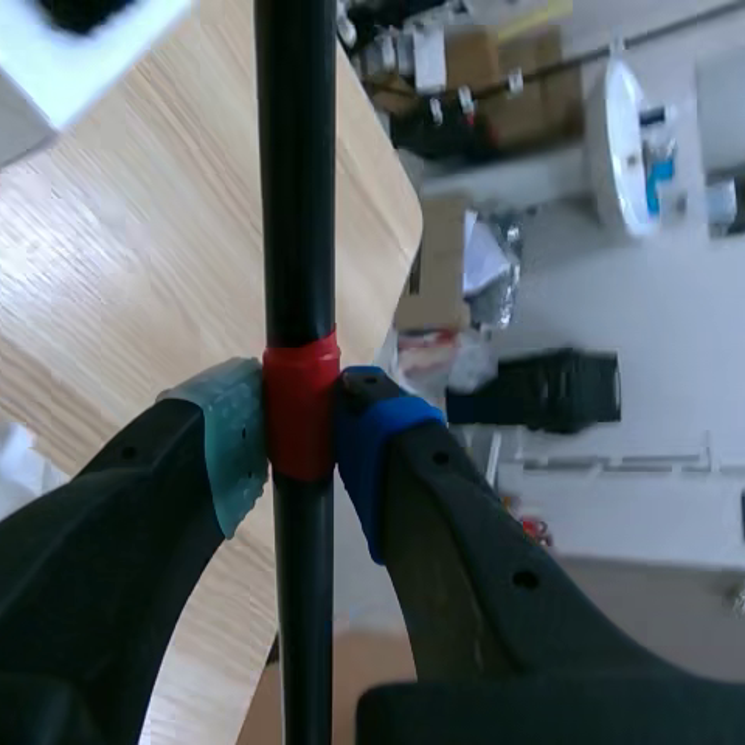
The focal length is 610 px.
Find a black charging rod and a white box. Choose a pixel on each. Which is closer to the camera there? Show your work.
Black charging rod: at (295, 154), depth ~ 9.0 cm
White box: at (24, 64), depth ~ 21.5 cm
Depths: 9.0 < 21.5
Closer: black charging rod
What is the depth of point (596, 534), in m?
2.64
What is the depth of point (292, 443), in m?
0.11
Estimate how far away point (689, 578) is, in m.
2.60
